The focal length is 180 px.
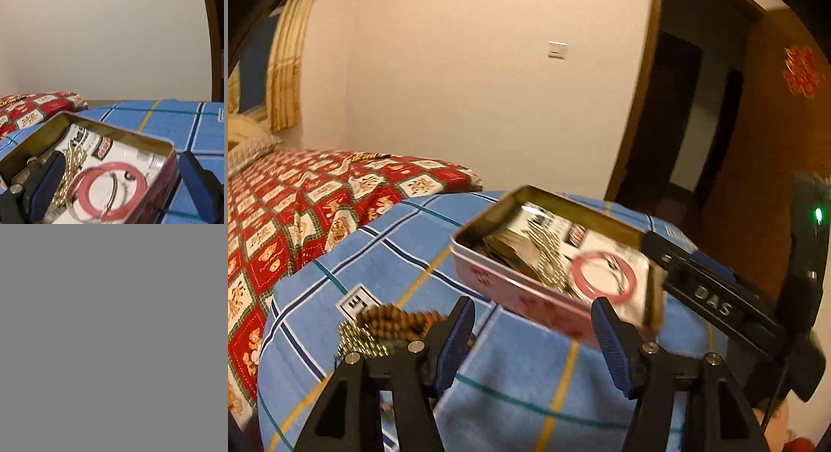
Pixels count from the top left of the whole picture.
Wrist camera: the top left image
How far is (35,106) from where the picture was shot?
0.509 meters

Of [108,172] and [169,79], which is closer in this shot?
[108,172]

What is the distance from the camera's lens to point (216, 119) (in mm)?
217

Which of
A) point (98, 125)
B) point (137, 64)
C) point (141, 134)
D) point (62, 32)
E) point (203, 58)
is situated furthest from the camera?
point (62, 32)

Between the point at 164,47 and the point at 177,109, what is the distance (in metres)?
0.969

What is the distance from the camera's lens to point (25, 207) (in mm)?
64

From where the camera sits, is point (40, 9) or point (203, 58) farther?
point (40, 9)

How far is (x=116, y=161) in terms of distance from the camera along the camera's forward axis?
21.9 centimetres

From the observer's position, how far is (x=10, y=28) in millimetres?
1583

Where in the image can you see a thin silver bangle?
(110, 193)

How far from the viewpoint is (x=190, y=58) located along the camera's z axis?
105.2 centimetres

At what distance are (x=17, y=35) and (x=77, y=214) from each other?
198.4 centimetres

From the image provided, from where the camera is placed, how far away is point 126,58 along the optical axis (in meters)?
1.260

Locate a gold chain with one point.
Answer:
[9, 101]

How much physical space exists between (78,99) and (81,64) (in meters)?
0.963

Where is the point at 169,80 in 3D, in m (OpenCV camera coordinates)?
(0.418, -0.232, 1.210)

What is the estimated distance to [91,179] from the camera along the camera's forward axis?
0.664 feet

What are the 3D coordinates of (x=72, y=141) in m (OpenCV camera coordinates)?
(-0.064, 0.047, 0.274)

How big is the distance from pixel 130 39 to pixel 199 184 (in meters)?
1.222
